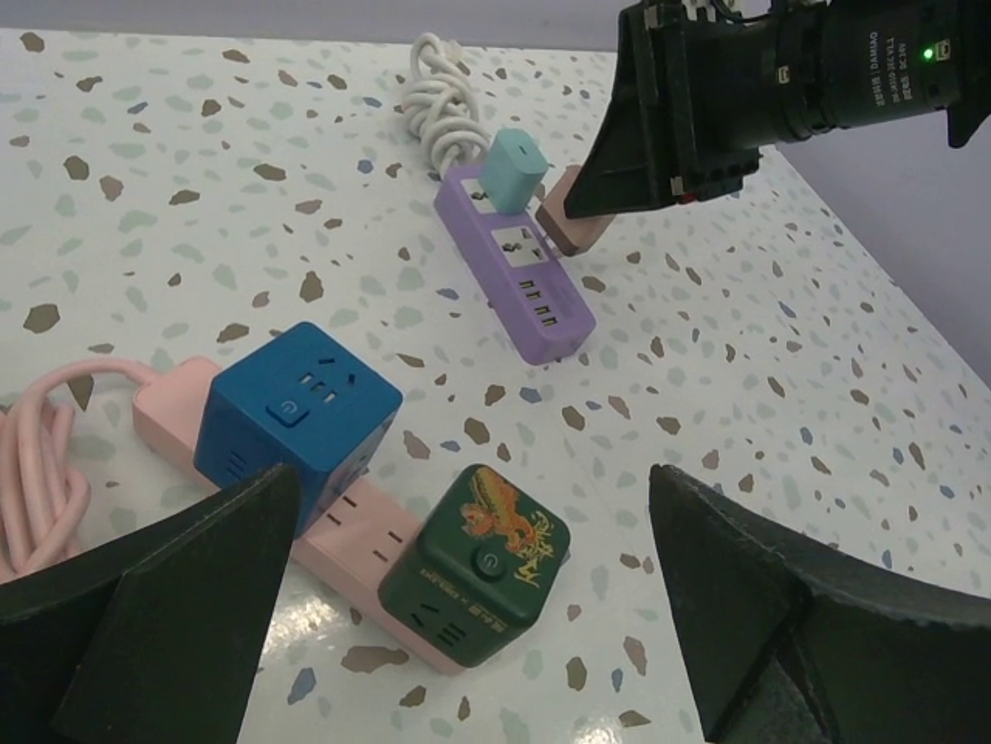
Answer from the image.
How far ahead, along the approach direction, is the pink power strip at [352, 546] from the gripper fingers? Give it in centimeters.

Approximately 4.7 centimeters.

distance gripper fingertips→the dark green cube plug at [469, 585]? Give it in centimeters.

Estimated at 9.7 centimeters.

Check whether the blue cube plug at [514, 166] lies right of the TCP. True or false?

true

Is the pink power strip at [352, 546] leftwards compared to the claw? True or false?

true

Estimate depth: the purple power strip at [542, 309]. Give it in centimeters.

The camera is 40.4 centimeters from the purple power strip at [542, 309].

How far forward along the tool axis does the blue cube plug at [514, 166] sit relative to the gripper's fingertips? Give it in centimeters.

Still 29.5 centimeters.

